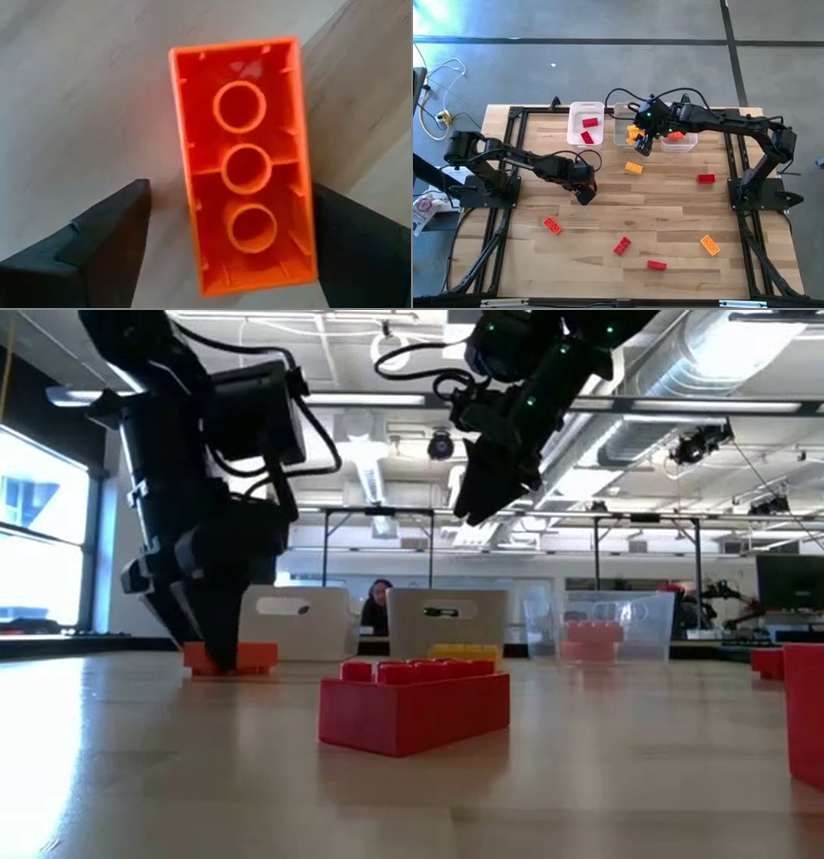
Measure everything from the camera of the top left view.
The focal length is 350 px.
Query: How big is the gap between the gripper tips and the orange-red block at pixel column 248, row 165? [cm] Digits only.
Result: 2.1
